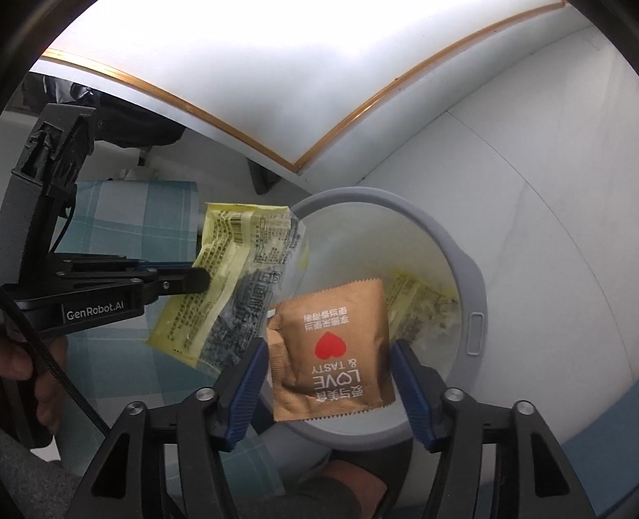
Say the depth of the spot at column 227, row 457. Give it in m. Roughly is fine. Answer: I'd say 0.18 m.
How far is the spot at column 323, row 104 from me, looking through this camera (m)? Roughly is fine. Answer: The camera is 0.30 m from the spot at column 323, row 104.
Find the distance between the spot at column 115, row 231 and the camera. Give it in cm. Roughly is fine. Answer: About 25 cm.
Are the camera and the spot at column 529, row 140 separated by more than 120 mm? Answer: Yes.
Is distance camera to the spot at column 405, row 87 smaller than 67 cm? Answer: Yes.
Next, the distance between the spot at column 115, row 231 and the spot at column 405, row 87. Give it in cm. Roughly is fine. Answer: About 45 cm.
